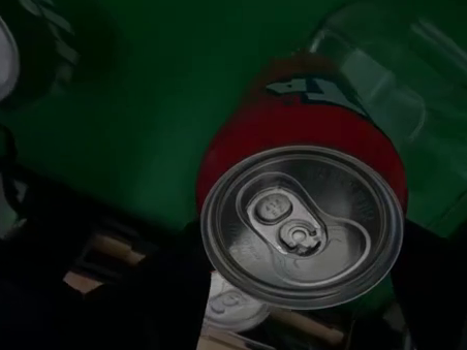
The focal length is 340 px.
[request] How far above or below the gripper's pointing line does the red soda can near column 303, row 190 sit in the in-hand camera (centimetres)?
[reply] That's 2.3 cm up, gripper frame.
